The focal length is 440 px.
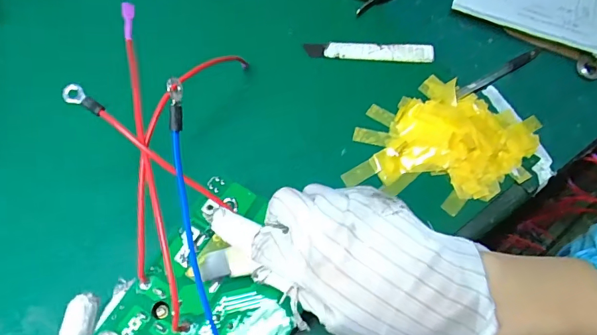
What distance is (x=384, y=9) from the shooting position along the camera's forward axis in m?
0.490

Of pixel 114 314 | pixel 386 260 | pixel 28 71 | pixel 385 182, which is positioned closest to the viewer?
pixel 386 260

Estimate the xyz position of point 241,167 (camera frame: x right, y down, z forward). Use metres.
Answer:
(-0.053, 0.000, 0.402)

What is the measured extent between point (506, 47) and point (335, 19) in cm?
19.2

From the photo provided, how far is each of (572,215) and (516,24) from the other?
1.439 feet

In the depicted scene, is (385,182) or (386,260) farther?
(385,182)

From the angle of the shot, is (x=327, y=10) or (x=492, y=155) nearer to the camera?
(x=492, y=155)

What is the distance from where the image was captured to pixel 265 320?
29.7 centimetres

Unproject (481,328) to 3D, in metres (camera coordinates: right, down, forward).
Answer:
(0.093, 0.082, 0.223)

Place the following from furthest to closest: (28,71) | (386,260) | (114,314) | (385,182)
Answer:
(28,71) > (385,182) > (114,314) > (386,260)

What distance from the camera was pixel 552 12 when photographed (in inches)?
19.73

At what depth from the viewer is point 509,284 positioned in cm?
24.0

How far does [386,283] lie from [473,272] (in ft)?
0.154

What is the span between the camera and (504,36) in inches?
19.39

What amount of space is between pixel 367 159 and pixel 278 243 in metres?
0.187

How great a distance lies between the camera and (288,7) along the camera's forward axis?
18.54 inches

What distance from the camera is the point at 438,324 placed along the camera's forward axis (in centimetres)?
22.7

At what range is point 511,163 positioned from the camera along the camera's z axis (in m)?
0.420

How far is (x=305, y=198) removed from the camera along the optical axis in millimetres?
263

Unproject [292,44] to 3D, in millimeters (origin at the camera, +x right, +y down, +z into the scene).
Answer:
(-6, -132, 469)

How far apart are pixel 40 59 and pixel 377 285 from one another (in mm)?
429

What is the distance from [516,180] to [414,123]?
0.109m
